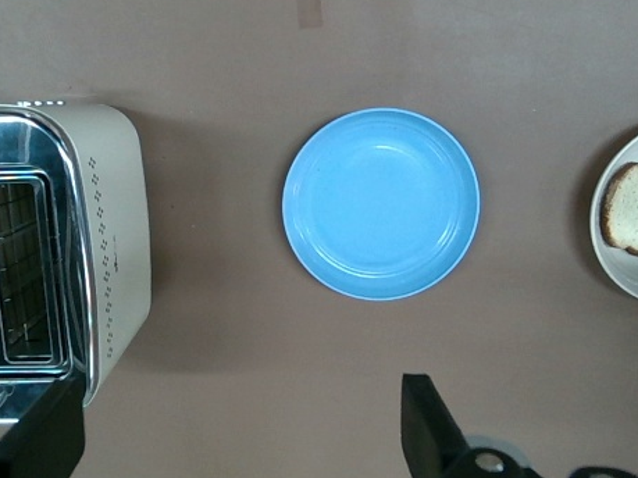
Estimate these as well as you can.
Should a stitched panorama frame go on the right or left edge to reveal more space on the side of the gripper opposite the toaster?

Right

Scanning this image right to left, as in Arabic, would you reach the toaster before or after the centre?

After

